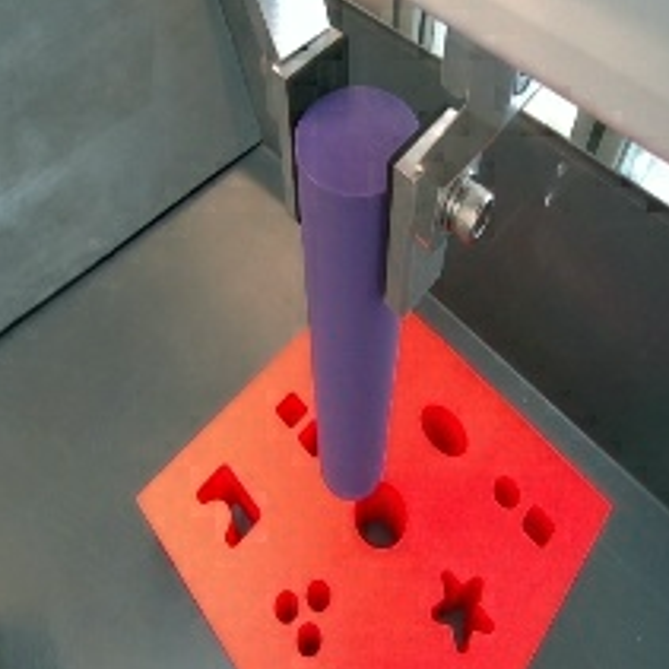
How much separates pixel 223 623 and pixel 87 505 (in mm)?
157

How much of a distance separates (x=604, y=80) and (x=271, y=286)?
434 mm

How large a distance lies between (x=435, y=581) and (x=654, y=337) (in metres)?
0.190

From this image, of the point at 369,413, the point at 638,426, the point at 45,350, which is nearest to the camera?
the point at 369,413

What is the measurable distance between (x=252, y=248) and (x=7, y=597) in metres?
0.304

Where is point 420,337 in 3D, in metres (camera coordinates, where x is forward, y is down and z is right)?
(0.394, 0.002, 0.068)

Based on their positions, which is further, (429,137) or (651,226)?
(651,226)

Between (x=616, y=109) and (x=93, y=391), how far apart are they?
445 millimetres

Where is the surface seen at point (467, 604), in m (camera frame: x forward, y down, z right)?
(0.321, 0.132, 0.087)

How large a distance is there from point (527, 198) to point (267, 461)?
0.754 ft

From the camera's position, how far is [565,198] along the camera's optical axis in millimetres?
329

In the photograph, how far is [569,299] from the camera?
365 mm

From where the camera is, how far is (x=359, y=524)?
0.352 metres

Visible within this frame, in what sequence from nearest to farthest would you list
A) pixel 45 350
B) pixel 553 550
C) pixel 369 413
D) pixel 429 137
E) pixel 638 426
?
1. pixel 429 137
2. pixel 369 413
3. pixel 553 550
4. pixel 638 426
5. pixel 45 350

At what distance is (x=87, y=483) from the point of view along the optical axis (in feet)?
1.278

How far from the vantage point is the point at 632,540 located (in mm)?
370

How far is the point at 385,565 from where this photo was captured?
1.017 ft

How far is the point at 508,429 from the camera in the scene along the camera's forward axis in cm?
35.7

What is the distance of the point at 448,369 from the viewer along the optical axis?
380 mm

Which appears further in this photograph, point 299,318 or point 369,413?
point 299,318

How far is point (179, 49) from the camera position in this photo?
1.766 ft

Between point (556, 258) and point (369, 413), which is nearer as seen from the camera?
point (369, 413)

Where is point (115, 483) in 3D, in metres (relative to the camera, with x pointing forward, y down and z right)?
(0.390, 0.089, -0.174)
